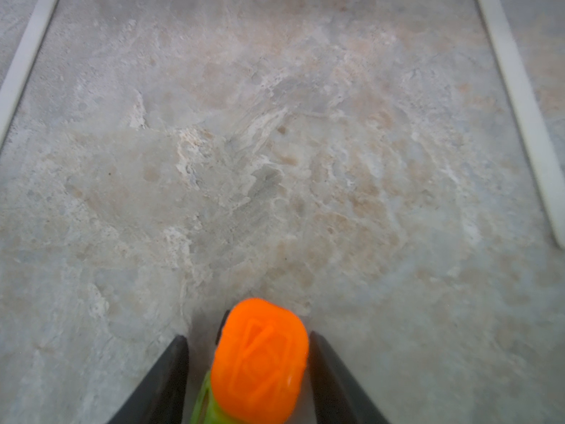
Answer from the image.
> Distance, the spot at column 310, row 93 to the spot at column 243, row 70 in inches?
roughly 1.6 inches
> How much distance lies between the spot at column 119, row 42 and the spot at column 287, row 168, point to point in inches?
roughly 5.1 inches
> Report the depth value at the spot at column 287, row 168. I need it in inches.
roughly 4.9 inches
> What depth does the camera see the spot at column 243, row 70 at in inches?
roughly 5.5 inches
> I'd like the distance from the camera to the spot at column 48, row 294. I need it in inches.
roughly 3.7 inches
